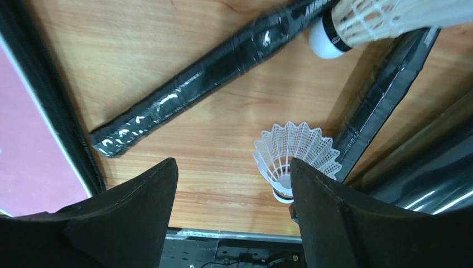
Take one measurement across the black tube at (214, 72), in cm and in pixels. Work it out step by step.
Physical span ~ 2.2 cm
Opposite edges: (203, 57), (223, 85)
Span in pixels = sqrt((223 - 203)**2 + (85 - 57)**2) = 34 px
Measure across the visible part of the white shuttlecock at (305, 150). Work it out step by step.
Physical span ~ 6.6 cm
Opposite edges: (262, 174), (330, 137)
Span in pixels = sqrt((330 - 262)**2 + (174 - 137)**2) = 77 px
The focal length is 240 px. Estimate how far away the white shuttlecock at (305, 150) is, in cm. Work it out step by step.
Distance = focal length * physical span / span in pixels = 240 * 6.6 / 77 = 20.6 cm
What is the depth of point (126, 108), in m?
0.190
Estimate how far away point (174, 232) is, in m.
0.297
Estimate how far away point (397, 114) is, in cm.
19.6
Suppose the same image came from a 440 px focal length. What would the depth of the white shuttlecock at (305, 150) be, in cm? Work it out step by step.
Distance = focal length * physical span / span in pixels = 440 * 6.6 / 77 = 37.7 cm
